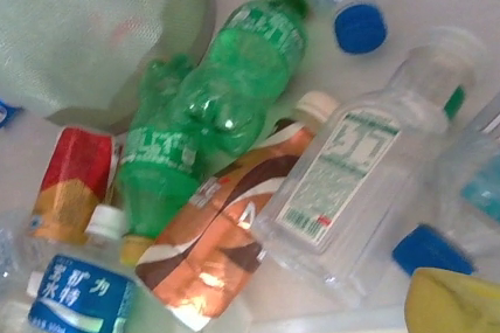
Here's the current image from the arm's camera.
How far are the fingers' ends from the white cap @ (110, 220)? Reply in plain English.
The straight-line distance between the gripper tips and the white cap @ (110, 220) is 24.0 centimeters.

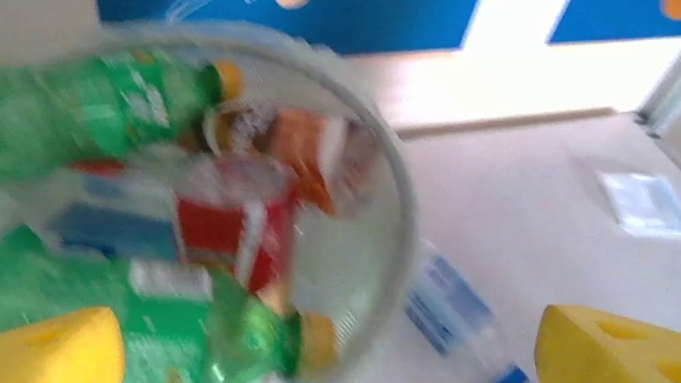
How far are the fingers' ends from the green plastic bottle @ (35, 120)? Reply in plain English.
The straight-line distance between the gripper tips and the green plastic bottle @ (35, 120) is 24.1 centimeters.

